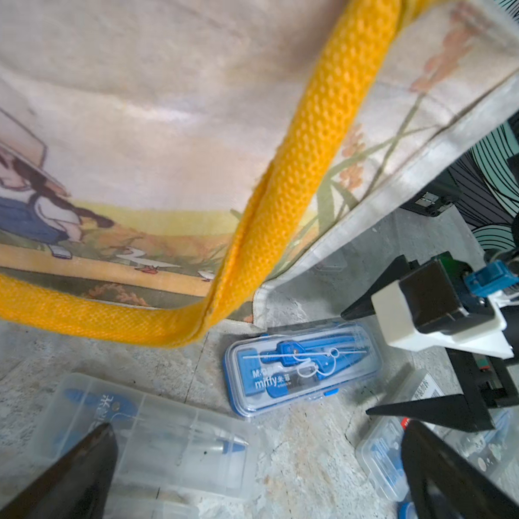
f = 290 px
Along the approach direction, how far is the yellow handle located at (299,157) past the fingertips? I need it in mm.
7 mm
I need to point straight at the yellow handle located at (299,157). How much left/right, how much up/down?
[A] right: 9 mm; down: 79 mm
[B] right: 9 mm; up: 79 mm
B
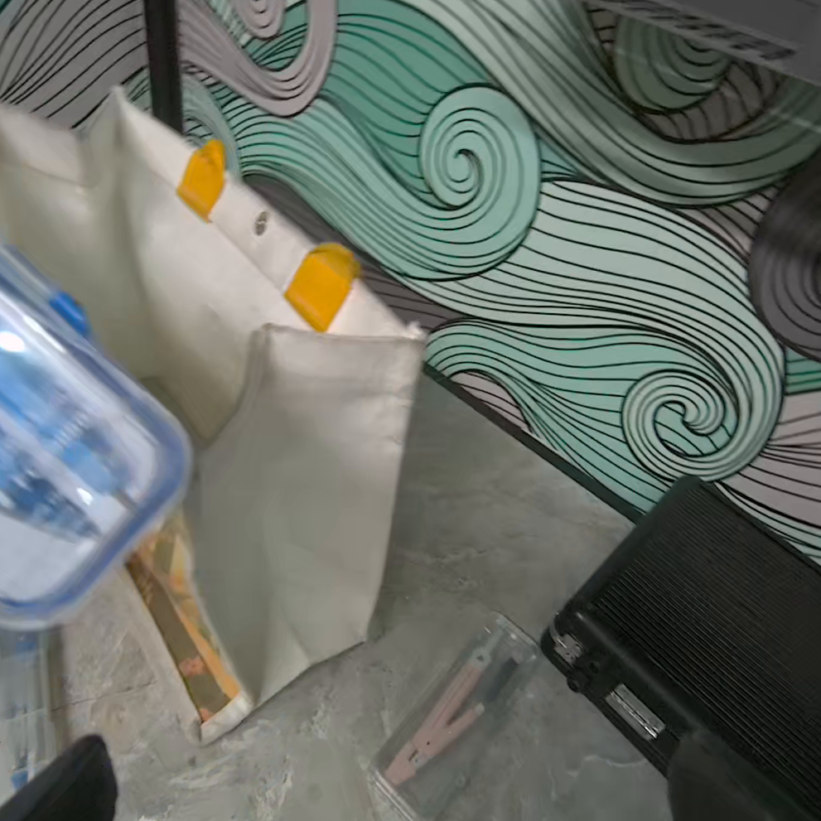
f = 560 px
Along the approach direction, how far is the cream bag located at (302,442) past the fingertips?
[A] 104 mm
[B] 62 mm
[C] 176 mm
[D] 296 mm
C
